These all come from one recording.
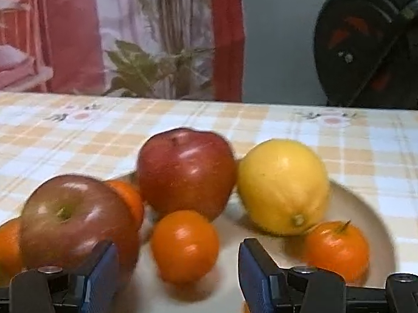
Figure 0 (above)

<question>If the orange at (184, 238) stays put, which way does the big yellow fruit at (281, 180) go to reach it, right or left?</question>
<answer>left</answer>
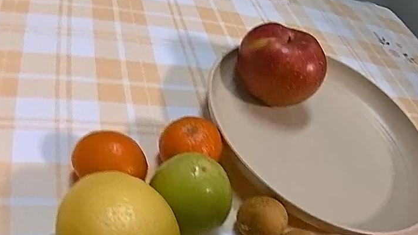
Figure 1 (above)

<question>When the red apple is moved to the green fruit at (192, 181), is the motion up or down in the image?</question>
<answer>down</answer>
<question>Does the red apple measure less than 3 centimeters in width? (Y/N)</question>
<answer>N</answer>
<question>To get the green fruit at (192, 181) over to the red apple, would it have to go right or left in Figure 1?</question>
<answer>right</answer>
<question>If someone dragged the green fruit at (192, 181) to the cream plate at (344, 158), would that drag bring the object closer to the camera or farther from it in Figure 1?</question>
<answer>farther</answer>
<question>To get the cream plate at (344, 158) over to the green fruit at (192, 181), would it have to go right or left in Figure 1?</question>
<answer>left</answer>
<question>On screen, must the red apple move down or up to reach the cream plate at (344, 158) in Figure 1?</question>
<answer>down</answer>
